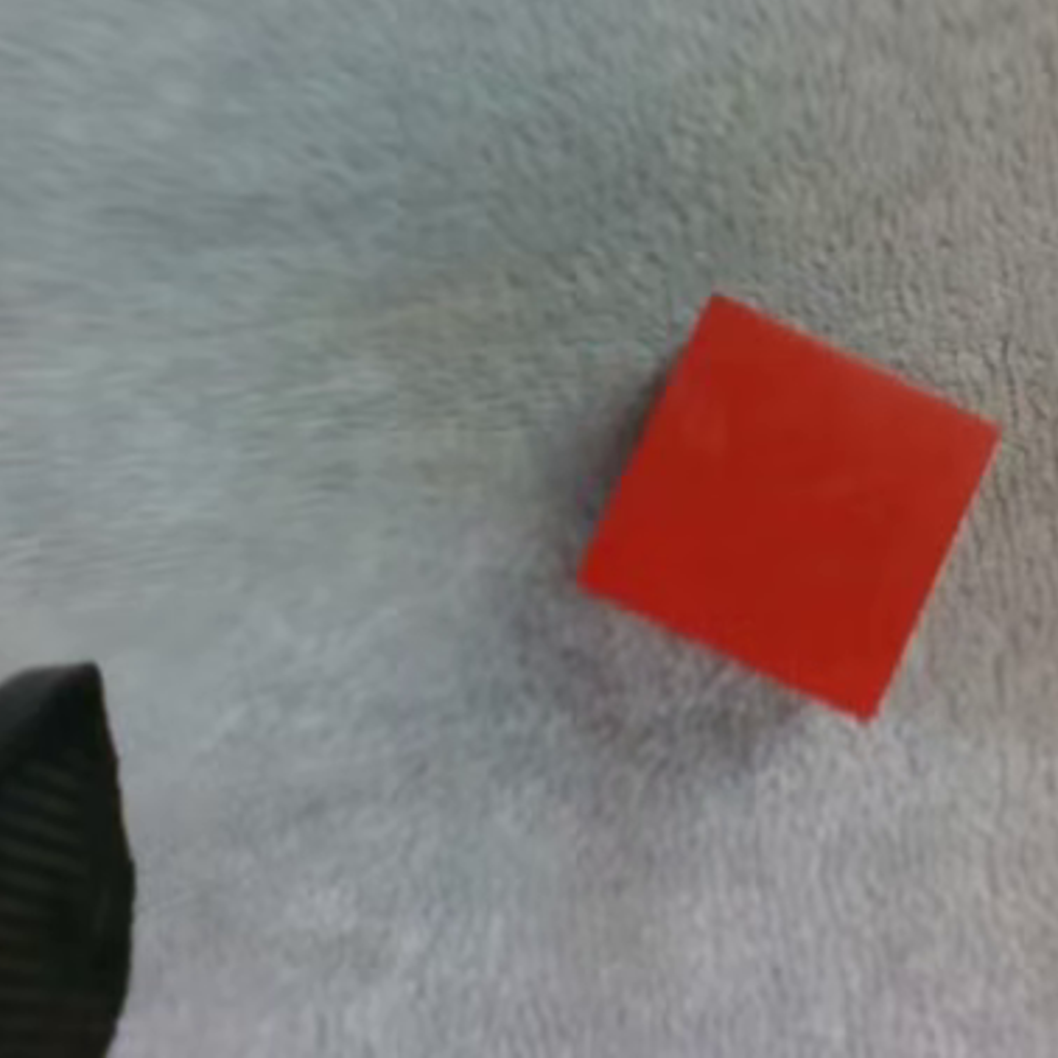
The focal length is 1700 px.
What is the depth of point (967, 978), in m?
0.24
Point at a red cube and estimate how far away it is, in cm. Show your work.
Pixel: (796, 485)
Edges: (643, 437), (935, 573)
Span in pixels = √((935 - 643)² + (573 - 437)²) = 322 px
Physical span ≈ 3.9 cm
Distance from the camera = focal length · physical span / span in pixels = 1700 · 3.9 / 322 = 20.6 cm
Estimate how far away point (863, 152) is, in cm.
25.3
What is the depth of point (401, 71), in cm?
25.2
